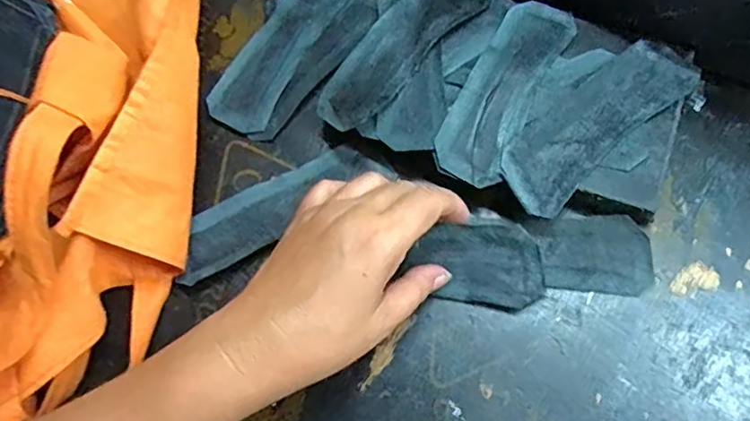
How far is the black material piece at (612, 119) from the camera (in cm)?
36.2
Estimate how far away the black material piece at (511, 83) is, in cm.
37.2
